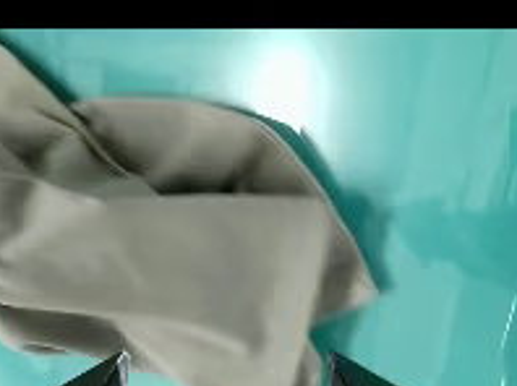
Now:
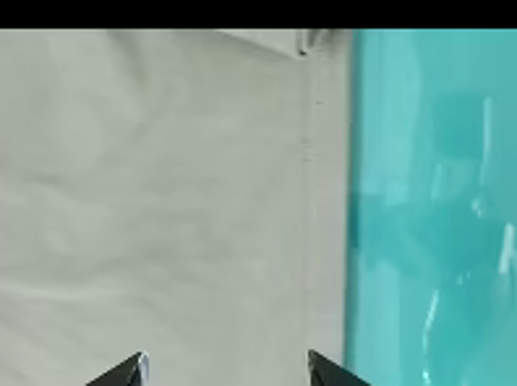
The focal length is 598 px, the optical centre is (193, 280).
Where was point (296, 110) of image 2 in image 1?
out of view
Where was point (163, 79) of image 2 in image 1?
out of view
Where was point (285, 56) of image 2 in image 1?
out of view
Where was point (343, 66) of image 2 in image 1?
out of view
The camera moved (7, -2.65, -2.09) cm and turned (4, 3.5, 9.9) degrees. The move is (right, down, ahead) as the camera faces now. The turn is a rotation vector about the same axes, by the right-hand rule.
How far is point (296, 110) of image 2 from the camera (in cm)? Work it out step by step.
In image 1: out of view, so can't triangulate
Depth ≈ 27.5 cm
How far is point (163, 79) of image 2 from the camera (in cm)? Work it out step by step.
In image 1: out of view, so can't triangulate
Depth ≈ 29.2 cm
